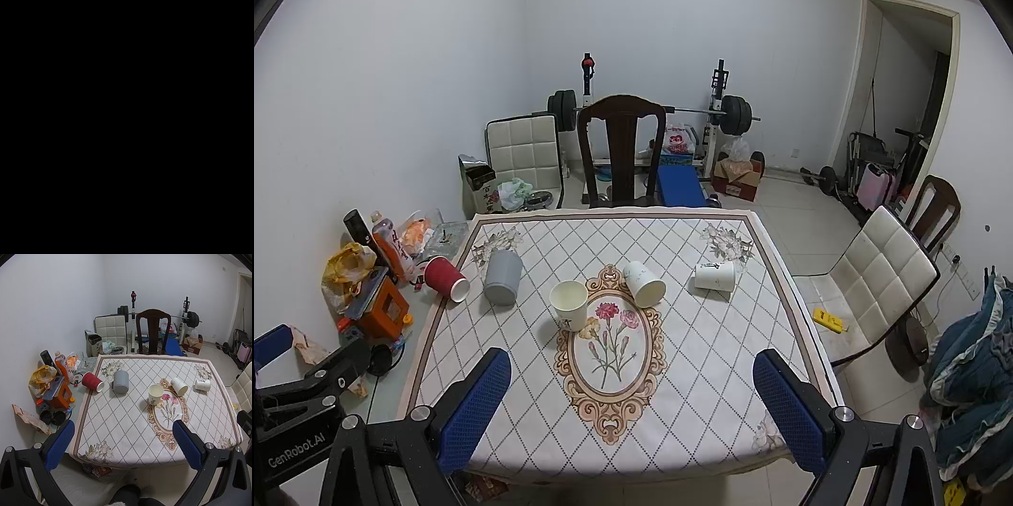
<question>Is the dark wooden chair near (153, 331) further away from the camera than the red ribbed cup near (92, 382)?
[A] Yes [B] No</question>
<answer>[A] Yes</answer>
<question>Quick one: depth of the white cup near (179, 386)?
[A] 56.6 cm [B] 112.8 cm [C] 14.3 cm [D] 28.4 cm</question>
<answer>[A] 56.6 cm</answer>
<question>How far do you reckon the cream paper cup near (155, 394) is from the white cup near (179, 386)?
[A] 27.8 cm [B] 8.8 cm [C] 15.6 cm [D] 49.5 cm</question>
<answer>[C] 15.6 cm</answer>
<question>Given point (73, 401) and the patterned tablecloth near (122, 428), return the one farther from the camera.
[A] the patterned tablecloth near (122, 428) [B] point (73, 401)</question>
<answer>[B] point (73, 401)</answer>
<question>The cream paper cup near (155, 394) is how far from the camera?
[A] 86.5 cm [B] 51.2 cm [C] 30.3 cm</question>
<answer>[B] 51.2 cm</answer>
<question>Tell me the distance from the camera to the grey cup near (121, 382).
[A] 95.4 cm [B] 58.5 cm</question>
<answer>[B] 58.5 cm</answer>
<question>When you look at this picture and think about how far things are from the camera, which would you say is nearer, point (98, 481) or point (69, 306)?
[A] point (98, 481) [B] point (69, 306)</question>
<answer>[A] point (98, 481)</answer>
